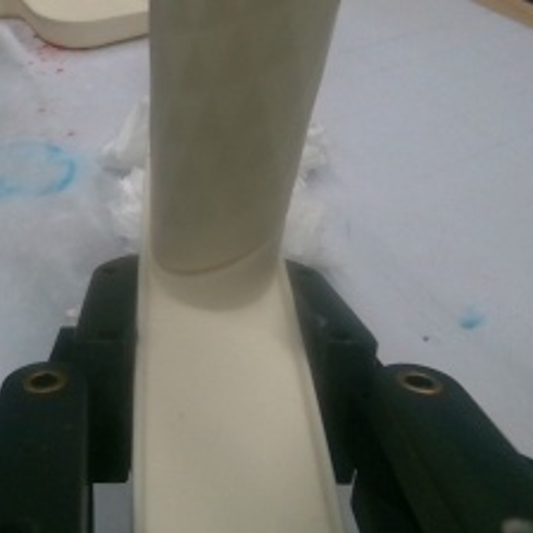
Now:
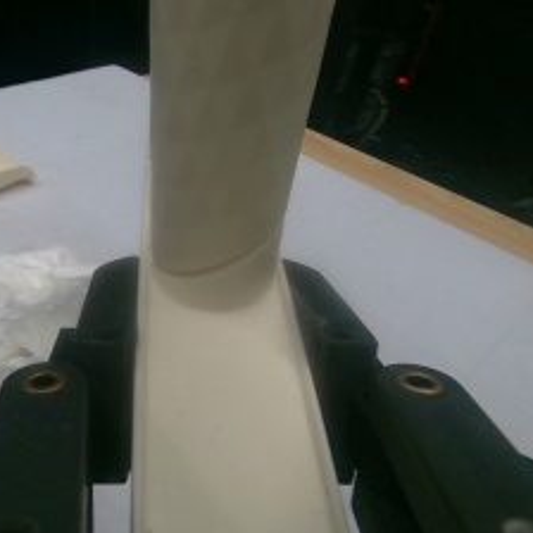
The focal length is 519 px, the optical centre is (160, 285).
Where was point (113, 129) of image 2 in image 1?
out of view
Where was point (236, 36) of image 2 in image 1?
moved
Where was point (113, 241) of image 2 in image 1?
hidden
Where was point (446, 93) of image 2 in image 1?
out of view
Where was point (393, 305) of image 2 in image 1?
out of view
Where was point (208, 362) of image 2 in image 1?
moved
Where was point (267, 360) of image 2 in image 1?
moved
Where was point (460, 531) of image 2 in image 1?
on the gripper
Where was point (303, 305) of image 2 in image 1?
on the gripper
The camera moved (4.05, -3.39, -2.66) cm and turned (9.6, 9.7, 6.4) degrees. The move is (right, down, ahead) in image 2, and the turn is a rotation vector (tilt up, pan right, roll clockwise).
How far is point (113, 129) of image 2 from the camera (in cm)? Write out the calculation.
Match in image 1: out of view, so can't triangulate
Depth ≈ 49.5 cm
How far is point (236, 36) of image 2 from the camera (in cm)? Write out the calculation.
Match in image 1: it moved, so can't triangulate
Depth ≈ 6.5 cm
